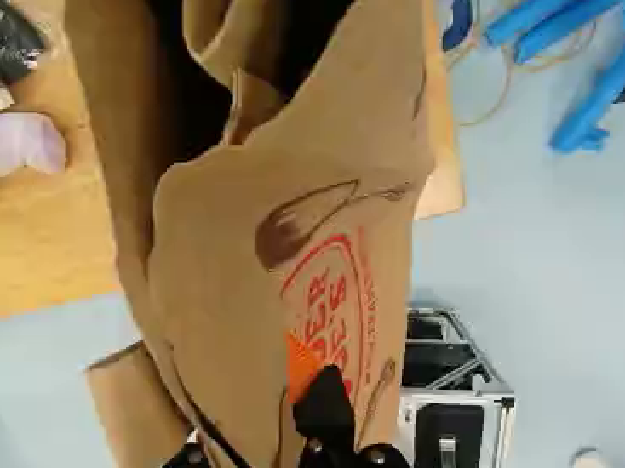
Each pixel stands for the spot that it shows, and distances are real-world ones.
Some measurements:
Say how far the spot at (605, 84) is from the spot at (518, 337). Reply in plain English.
Straight line: 71 cm.
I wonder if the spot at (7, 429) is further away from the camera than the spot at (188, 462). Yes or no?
Yes
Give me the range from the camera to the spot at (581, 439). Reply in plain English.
Its depth is about 131 cm.
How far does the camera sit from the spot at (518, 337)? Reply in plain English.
Somewhere near 128 cm.
